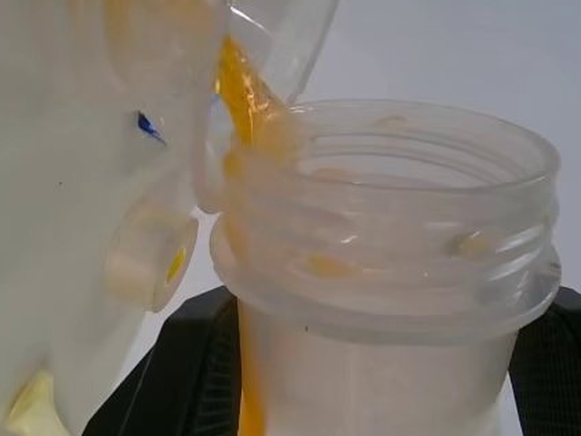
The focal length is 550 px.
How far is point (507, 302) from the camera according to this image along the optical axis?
77mm

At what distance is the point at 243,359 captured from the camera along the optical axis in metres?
0.086

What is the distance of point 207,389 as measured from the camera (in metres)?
0.068

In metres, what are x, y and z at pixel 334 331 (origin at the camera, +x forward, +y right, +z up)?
(0.074, 0.006, -0.016)

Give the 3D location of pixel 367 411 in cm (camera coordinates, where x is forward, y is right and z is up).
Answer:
(8.5, 1.2, -3.1)

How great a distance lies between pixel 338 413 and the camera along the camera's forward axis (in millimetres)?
85

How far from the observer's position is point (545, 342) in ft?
0.249

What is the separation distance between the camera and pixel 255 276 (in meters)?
0.082

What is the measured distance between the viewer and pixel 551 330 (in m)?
0.075

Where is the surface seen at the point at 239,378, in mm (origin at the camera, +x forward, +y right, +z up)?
(86, -8, -26)

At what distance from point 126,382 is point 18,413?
0.389 meters

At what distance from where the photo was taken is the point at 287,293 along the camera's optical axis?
78 millimetres

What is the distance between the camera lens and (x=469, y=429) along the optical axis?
9.4cm
